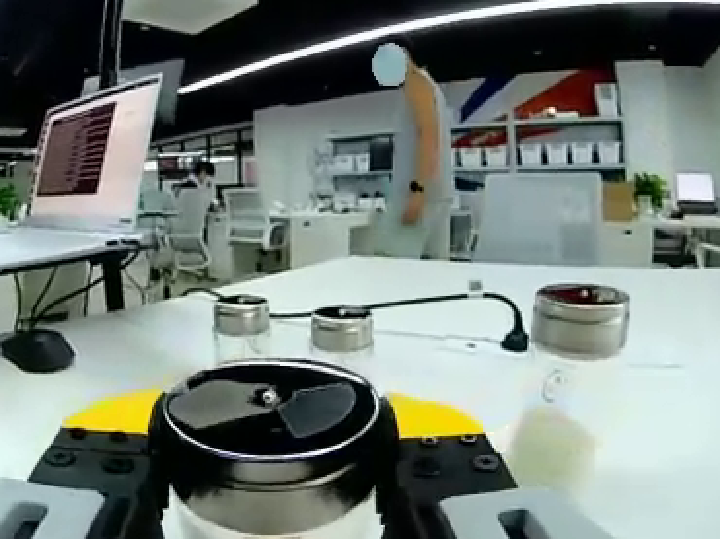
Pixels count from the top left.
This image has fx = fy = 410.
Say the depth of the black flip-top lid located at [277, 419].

8.6 centimetres.

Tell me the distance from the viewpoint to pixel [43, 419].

24.2 centimetres.

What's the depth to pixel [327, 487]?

7.8 centimetres.

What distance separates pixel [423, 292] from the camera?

74.5 centimetres.

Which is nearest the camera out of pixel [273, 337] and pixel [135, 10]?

Pixel [273, 337].

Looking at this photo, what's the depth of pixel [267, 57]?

393.3 centimetres.

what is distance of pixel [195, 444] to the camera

7.3 centimetres.

